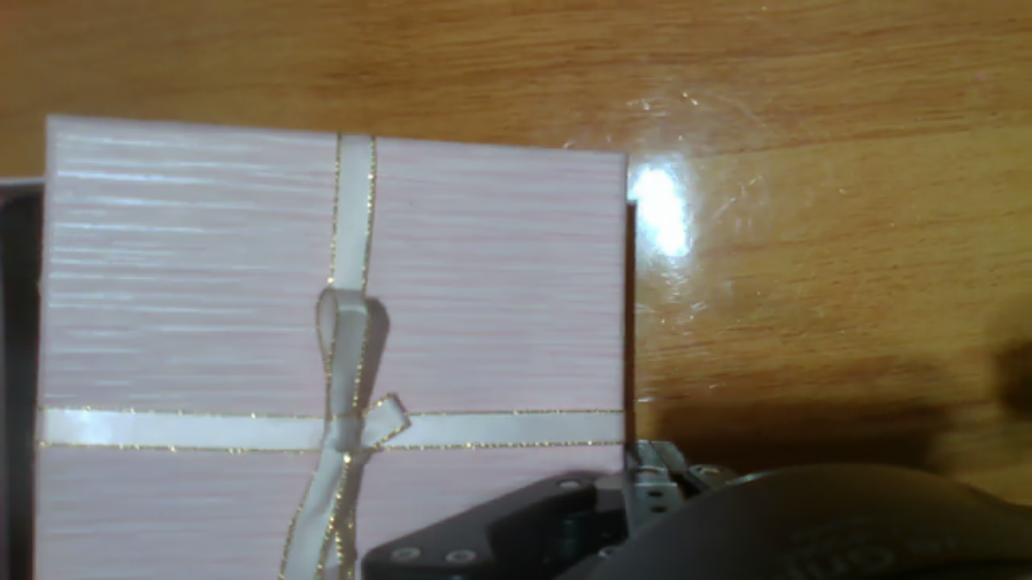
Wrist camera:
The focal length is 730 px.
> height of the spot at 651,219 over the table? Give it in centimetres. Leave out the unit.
0.0
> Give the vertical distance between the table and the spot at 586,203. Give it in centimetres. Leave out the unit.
10.0
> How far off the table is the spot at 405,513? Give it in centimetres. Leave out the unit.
11.3
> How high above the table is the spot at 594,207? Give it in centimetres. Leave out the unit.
10.0
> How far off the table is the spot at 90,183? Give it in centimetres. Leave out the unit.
14.1
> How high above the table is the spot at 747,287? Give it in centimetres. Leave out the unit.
0.0
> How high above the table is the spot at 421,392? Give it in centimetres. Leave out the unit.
11.3
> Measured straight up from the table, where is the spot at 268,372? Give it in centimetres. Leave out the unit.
12.5
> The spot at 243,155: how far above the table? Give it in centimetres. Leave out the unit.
13.0
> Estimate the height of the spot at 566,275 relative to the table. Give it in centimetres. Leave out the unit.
10.2
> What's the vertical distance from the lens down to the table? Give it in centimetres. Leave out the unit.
26.2
